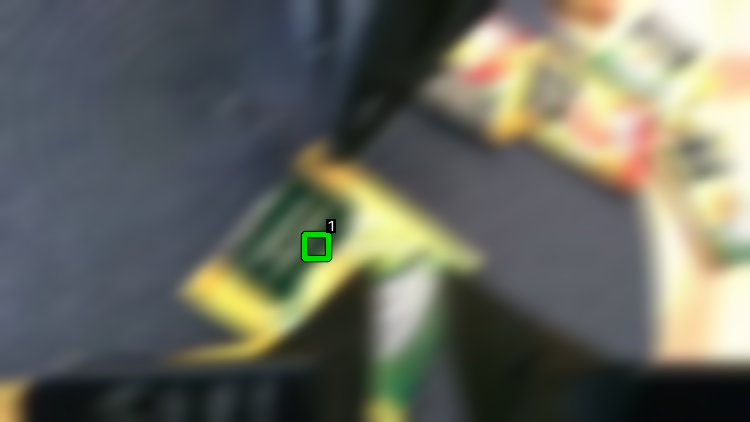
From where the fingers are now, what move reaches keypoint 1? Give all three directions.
Left: 3.1 centimetres, up: 0.0 centimetres, forward: 2.3 centimetres
